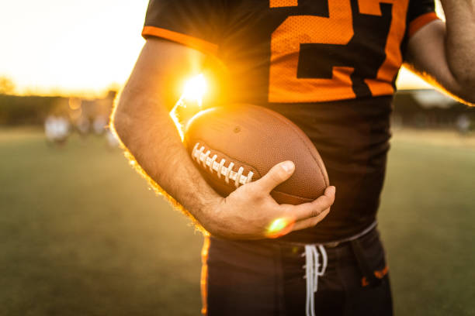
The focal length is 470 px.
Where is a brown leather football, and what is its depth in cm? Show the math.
Pixel: (254, 151)
Edges: (186, 128), (327, 177)
Size in the image = √((327 − 186)² + (177 − 128)²) = 149 px
True size ≈ 25.0 cm
Distance from the camera = focal length × true size / size in the image = 470 × 25.0 / 149 = 78.9 cm
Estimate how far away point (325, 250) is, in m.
0.850
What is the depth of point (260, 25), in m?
0.773
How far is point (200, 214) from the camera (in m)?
0.720
